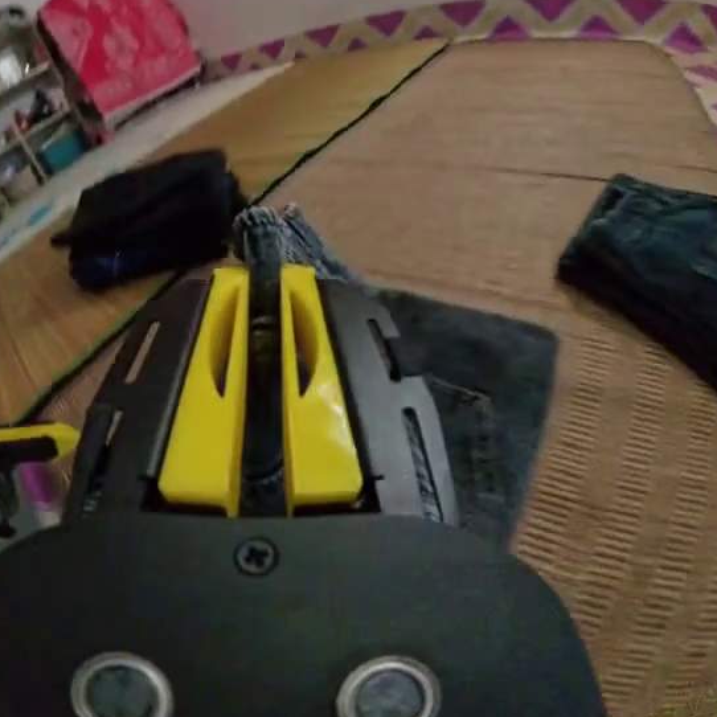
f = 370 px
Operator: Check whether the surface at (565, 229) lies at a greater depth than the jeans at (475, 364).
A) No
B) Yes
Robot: B)
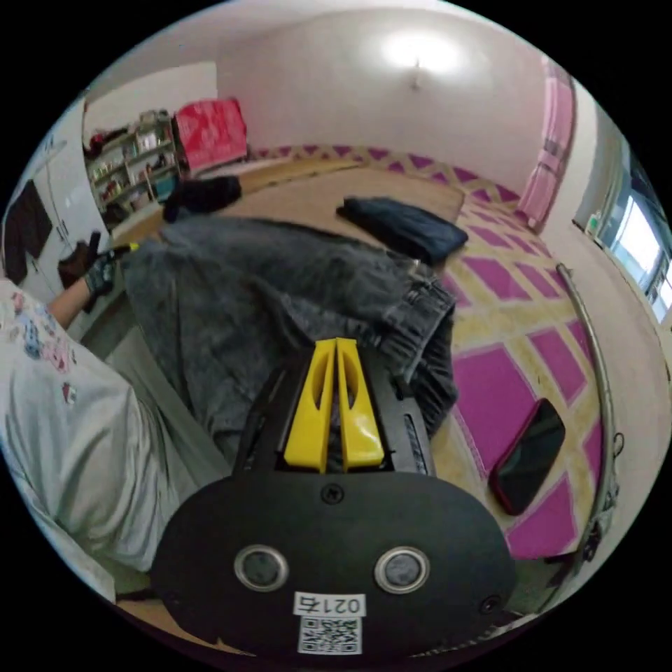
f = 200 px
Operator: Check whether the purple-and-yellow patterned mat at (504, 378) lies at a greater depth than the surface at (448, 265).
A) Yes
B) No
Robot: B)
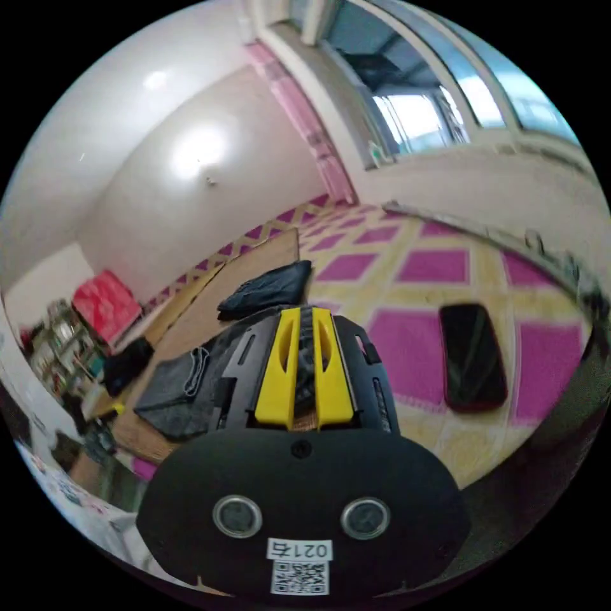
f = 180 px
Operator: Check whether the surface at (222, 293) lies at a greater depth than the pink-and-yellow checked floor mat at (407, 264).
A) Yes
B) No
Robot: A)
